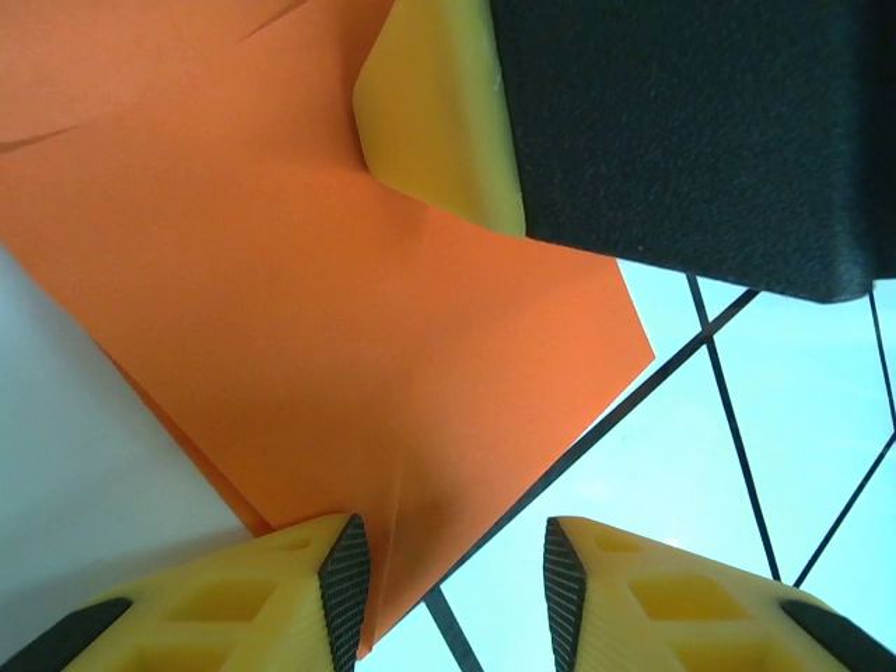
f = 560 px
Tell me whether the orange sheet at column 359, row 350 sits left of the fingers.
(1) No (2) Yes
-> 2
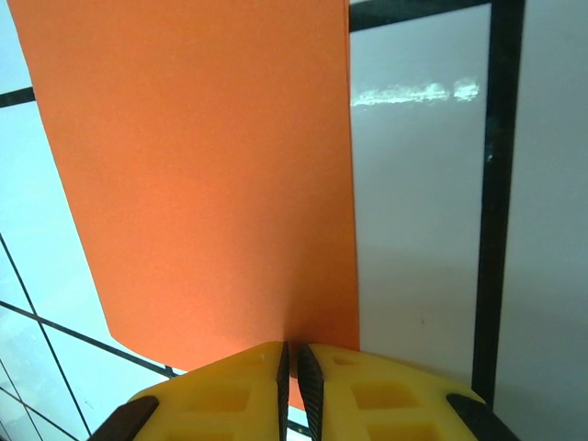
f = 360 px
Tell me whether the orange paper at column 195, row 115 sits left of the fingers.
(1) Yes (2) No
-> 1
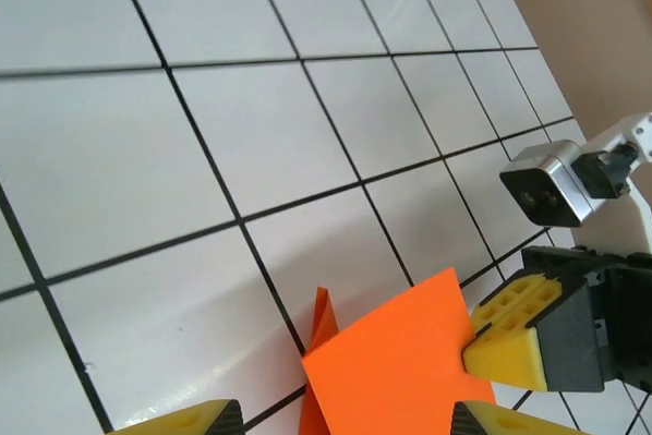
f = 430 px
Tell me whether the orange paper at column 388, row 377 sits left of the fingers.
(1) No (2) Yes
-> 1
